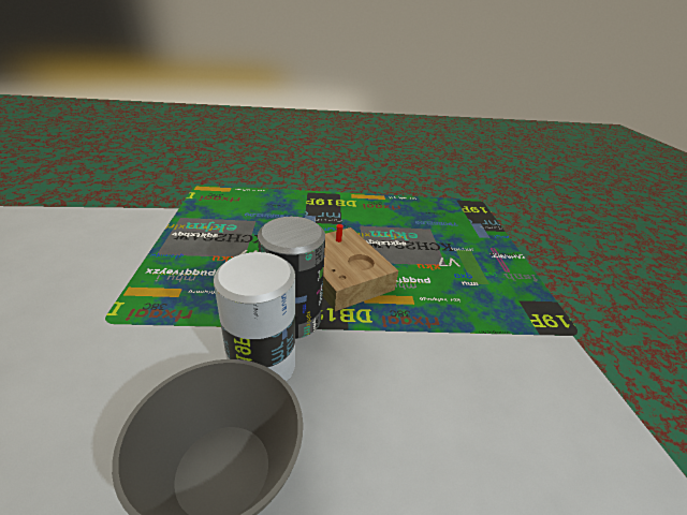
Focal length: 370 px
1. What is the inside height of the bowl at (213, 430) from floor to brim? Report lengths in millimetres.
56
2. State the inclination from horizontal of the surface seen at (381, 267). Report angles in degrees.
0
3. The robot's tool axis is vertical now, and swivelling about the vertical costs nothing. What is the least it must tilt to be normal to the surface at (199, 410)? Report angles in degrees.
64
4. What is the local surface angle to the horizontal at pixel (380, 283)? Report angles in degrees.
90
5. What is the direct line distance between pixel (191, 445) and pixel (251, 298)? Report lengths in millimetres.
135
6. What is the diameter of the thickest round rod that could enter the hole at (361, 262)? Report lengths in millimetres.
34
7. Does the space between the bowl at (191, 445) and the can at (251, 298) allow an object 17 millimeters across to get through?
nope
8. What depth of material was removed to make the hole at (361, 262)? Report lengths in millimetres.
8
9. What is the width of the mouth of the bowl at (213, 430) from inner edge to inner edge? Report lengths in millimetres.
116
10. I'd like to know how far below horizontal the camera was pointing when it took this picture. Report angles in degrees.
35
